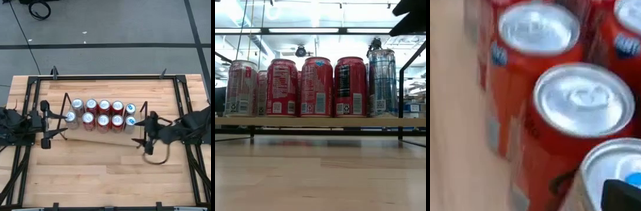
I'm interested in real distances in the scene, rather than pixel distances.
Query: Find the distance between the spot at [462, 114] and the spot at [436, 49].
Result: 105 mm
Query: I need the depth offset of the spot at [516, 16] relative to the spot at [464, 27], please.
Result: -154 mm
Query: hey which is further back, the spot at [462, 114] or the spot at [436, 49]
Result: the spot at [436, 49]
